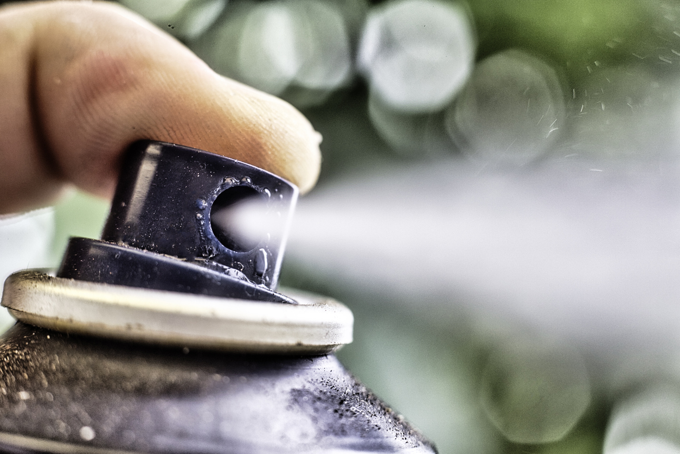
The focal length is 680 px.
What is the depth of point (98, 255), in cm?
5.9
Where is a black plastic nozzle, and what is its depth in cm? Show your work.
Location: (187, 226)
Opposite edges: (71, 238), (289, 218)
Size in the image = sqrt((289 - 71)^2 + (238 - 218)^2) = 219 px
Real size ≈ 2.0 cm
Depth = focal length * real size / size in the image = 680 * 2.0 / 219 = 6.2 cm
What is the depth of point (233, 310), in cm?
5.5
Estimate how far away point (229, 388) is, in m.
0.054
